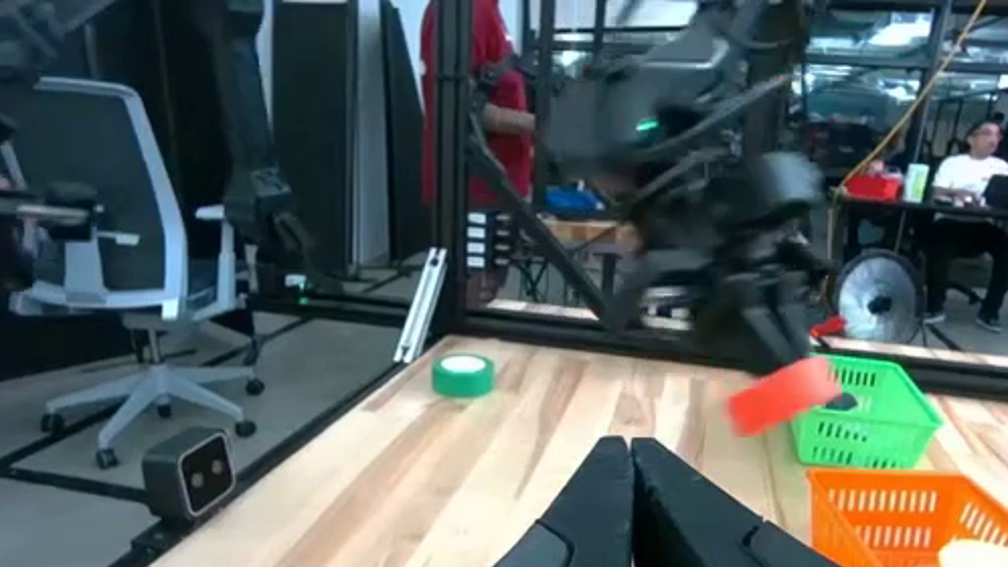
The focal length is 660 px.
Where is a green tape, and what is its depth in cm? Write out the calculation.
Location: (464, 371)
Endpoints: (434, 376), (494, 376)
Size in pixels = 494 - 434 = 60 px
Real size ≈ 5.8 cm
Depth = focal length · real size / size in pixels = 660 · 5.8 / 60 = 63.8 cm
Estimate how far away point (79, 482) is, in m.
1.93
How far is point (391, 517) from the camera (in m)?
0.44
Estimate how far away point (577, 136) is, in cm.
38.6
